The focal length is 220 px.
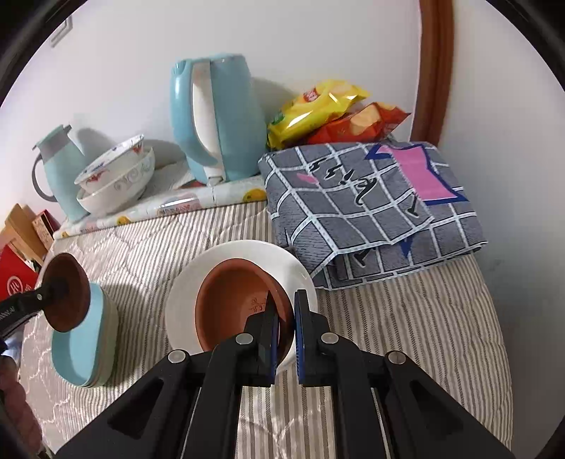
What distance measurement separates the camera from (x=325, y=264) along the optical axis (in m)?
0.168

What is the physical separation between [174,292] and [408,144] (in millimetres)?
350

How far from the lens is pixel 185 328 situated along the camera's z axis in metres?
0.152

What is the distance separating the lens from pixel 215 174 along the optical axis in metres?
0.297

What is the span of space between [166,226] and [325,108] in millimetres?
303

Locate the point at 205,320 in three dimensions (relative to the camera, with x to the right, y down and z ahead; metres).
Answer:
(-0.046, 0.045, 0.110)

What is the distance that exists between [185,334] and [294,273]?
0.335 feet

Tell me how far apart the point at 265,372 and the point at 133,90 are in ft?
1.715

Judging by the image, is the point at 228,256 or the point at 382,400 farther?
the point at 228,256

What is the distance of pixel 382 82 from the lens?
331 millimetres

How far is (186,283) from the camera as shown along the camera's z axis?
173 mm

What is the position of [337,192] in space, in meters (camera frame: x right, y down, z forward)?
(0.056, -0.054, 0.235)

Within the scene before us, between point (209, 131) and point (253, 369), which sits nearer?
point (253, 369)

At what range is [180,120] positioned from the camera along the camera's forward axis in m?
0.195

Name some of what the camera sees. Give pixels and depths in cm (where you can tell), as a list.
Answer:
- white ceramic dish (244, 254)
- yellow snack bag (317, 105): 28.9 cm
- smaller terracotta saucer (244, 303): 12.4 cm

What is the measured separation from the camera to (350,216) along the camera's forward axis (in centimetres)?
21.3

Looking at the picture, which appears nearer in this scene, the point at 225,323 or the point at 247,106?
the point at 225,323

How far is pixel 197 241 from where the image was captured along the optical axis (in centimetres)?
27.1
